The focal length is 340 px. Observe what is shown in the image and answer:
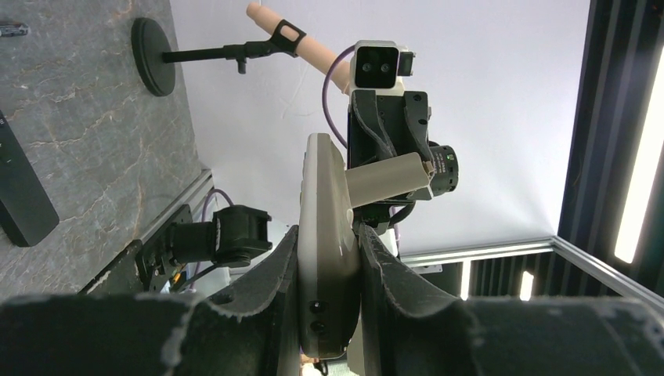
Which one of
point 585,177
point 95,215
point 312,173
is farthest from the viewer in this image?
point 585,177

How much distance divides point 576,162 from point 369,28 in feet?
7.222

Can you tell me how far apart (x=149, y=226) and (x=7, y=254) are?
0.747 ft

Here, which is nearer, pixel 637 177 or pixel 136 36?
pixel 136 36

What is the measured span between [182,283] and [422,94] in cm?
49.4

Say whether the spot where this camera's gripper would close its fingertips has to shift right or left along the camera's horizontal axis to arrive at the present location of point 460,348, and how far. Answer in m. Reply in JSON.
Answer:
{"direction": "right", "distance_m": 0.016}

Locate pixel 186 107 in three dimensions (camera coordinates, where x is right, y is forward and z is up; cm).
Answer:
(-30.5, 68.1, 16.3)

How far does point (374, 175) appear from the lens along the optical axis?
224 mm

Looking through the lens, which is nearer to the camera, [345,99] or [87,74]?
[87,74]

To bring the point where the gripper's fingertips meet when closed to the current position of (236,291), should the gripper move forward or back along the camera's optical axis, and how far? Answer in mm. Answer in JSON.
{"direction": "back", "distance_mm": 71}

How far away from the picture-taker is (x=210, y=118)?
0.766 meters

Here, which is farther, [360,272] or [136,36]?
[136,36]

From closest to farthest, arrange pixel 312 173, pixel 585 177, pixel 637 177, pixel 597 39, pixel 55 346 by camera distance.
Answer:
pixel 55 346 < pixel 312 173 < pixel 637 177 < pixel 597 39 < pixel 585 177

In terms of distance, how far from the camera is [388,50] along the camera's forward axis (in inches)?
12.58

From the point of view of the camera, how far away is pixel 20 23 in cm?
27.3

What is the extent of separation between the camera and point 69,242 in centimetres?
31.2

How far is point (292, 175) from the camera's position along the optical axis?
83.2cm

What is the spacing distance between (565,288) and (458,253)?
2235 mm

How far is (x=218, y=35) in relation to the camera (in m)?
0.719

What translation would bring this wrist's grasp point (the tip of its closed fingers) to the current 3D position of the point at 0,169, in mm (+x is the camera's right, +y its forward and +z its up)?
(-235, 87, 33)

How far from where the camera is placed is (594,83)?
2.114 m

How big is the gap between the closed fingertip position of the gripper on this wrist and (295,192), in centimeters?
70.4

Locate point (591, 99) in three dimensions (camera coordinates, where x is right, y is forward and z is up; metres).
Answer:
(1.641, 2.152, 0.570)

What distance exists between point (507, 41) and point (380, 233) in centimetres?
63.1

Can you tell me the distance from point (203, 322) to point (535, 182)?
103.5 cm

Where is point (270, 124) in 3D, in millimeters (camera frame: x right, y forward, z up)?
(-156, 788, 148)

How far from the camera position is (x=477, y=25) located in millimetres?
771
